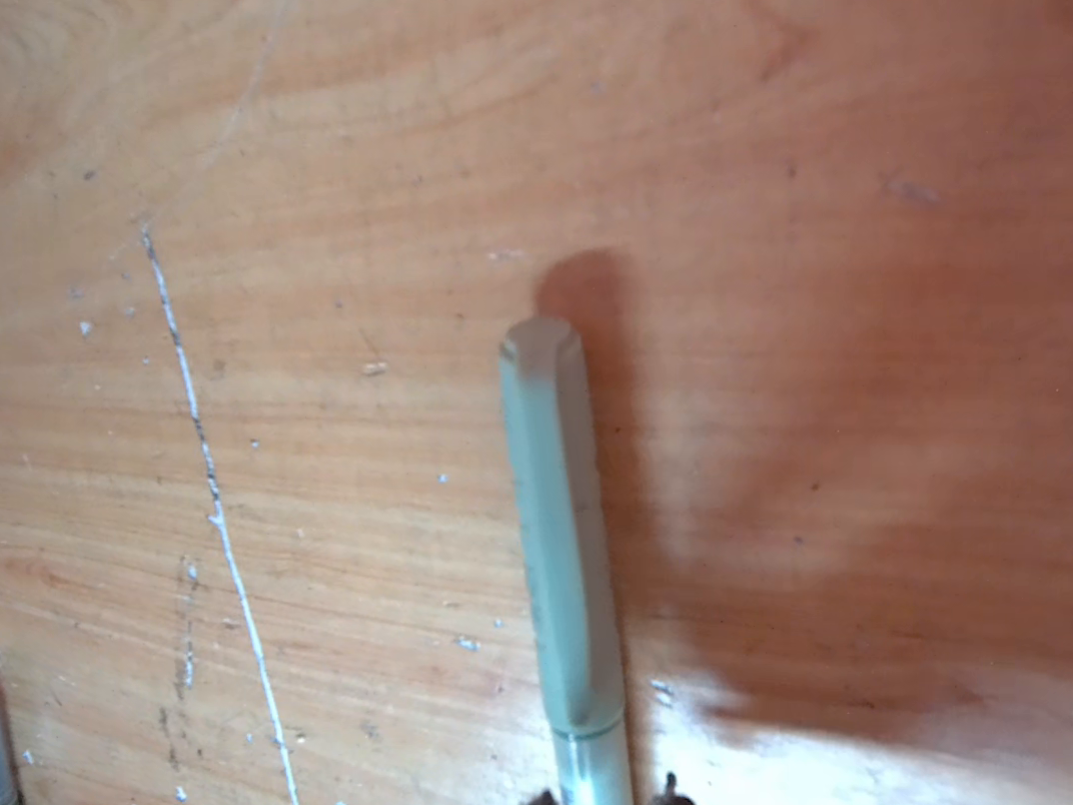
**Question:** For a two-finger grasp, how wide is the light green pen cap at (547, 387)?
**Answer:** approx. 1.2 cm

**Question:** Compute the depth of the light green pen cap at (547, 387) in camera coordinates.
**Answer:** approx. 9.5 cm

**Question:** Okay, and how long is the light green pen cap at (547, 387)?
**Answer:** approx. 6.1 cm

